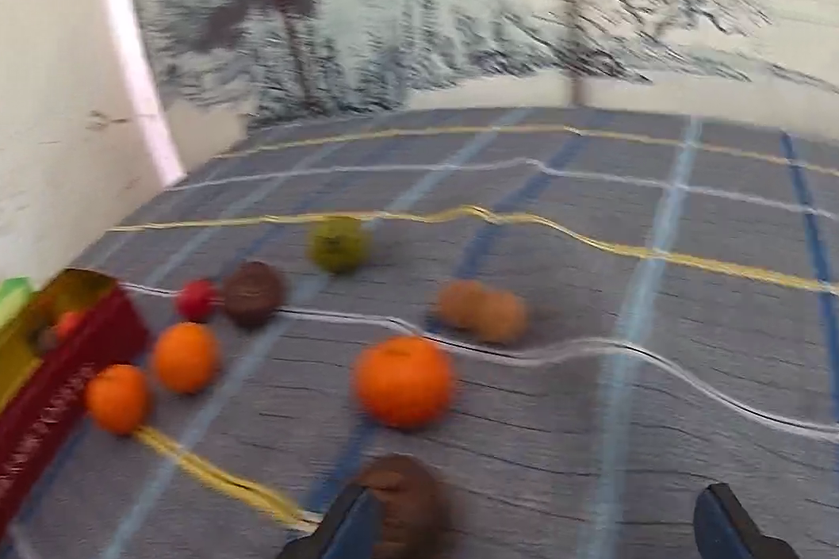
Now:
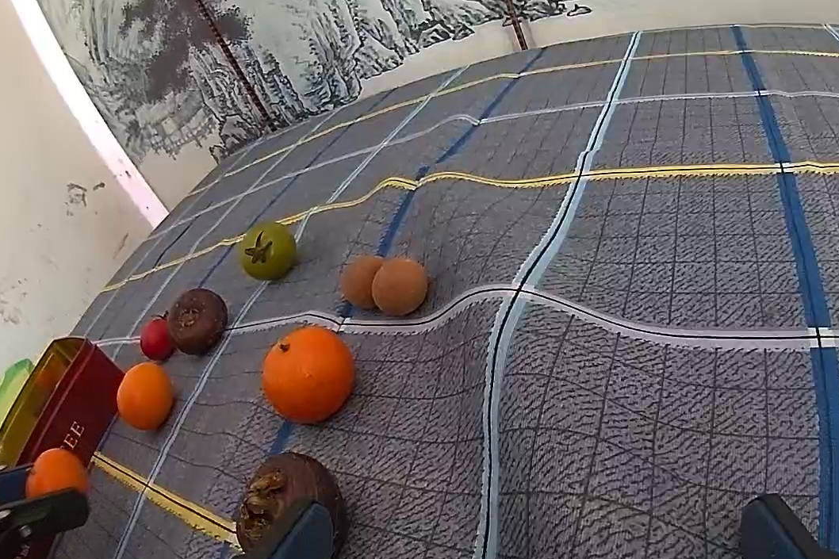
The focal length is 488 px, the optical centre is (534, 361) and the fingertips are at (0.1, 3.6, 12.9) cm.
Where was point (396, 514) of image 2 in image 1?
[496, 526]
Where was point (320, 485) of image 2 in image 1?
[429, 491]
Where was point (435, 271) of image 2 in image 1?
[534, 311]
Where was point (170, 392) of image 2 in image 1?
[213, 361]
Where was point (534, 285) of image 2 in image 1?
[645, 347]
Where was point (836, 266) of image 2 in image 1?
out of view
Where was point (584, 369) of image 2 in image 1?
[686, 427]
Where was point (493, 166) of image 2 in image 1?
[575, 222]
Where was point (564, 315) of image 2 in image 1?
[672, 378]
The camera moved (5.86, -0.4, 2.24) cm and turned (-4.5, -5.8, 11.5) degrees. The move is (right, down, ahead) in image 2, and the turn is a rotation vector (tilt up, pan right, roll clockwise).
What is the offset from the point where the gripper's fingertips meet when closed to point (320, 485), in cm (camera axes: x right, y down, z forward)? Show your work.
Same point in image 1: (429, 491)
Lens distortion: too large to triangulate
Depth by eye: about 13.7 cm
Right of the camera: about -6.6 cm
Down from the camera: about 3.8 cm
Offset = (right, down, depth) - fingertips = (-6.6, 3.8, 13.7) - (0.1, 3.6, 12.9) = (-6.7, 0.2, 0.8) cm
Is that point where the fingertips would close? no
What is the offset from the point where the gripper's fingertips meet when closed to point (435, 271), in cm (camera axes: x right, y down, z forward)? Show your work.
Same point in image 1: (534, 311)
Lens distortion: small
With the camera's turn undone = (534, 311) rotated by (4.5, 5.8, -11.5) degrees = (570, 268)
Disparity in x = 570 - 435 = 135 px
Pixels from centre = 570 - 534 = 36 px
Depth = (focal length * move right - pixels from centre * move ahead) / disparity = (488 * 5.86 - 36 * 2.24) / 135 = (2859.68 - 80.64) / 135 = 2779.04 / 135 = 20.6 cm
Right of the camera: about -4.3 cm
Down from the camera: about -3.9 cm
Offset = (right, down, depth) - fingertips = (-4.3, -3.9, 20.6) - (0.1, 3.6, 12.9) = (-4.4, -7.5, 7.7) cm
Is that point where the fingertips would close? no
